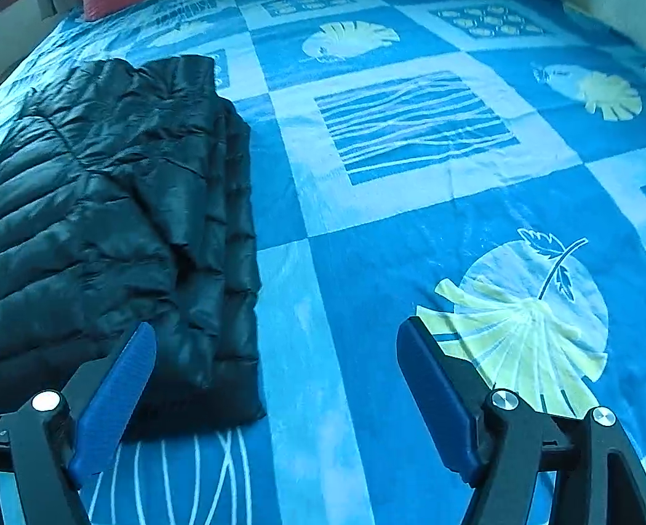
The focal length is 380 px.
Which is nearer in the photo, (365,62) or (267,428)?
(267,428)

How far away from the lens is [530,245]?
0.229m

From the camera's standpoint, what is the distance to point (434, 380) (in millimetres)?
88

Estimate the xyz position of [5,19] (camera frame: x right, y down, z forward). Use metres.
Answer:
(-1.610, -1.231, 1.115)

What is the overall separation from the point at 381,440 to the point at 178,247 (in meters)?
0.137

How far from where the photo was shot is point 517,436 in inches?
2.45

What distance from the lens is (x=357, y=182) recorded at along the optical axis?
283mm

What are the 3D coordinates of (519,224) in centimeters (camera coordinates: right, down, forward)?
(13.8, -2.3, 24.0)

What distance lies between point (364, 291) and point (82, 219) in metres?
0.162

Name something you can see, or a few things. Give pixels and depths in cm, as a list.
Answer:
- bedspread (462, 149): 28.9 cm

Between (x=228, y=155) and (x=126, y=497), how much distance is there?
230mm

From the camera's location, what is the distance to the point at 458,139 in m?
0.297

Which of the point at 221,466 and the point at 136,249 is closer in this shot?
the point at 136,249

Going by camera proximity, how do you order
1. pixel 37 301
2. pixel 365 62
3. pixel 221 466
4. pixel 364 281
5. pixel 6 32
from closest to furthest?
1. pixel 37 301
2. pixel 221 466
3. pixel 364 281
4. pixel 365 62
5. pixel 6 32

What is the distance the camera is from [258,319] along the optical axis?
227 mm

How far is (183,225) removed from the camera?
6.62 inches

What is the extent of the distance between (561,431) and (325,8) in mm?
672

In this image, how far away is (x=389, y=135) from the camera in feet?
1.024
